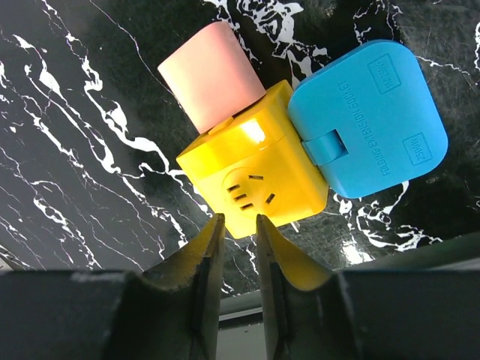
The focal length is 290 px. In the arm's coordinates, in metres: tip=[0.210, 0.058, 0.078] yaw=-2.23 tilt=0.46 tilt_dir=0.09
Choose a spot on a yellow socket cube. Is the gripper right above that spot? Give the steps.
Yellow socket cube: at (250, 168)
Spot straight below the gripper: (245, 210)
Gap right in the picture ≈ 0.003 m
Gap up in the picture ≈ 0.026 m
Picture right, in the arm's axes = (cos(yaw), sin(yaw)) = (cos(-2.23), sin(-2.23)) = (-0.612, -0.790)
Picture up, in the arm's axes = (-sin(yaw), cos(yaw)) = (0.790, -0.612)
Move = gap right × picture right + gap up × picture up = 0.003 × (-0.612, -0.790) + 0.026 × (0.790, -0.612) = (0.019, -0.018) m
Target = tip + move = (0.210, 0.058) + (0.019, -0.018) = (0.229, 0.040) m
Length of the move = √(0.019² + (-0.018)²) = 0.026 m
Lined up (within 0.02 m)? 0.026 ≥ 0.02, so no
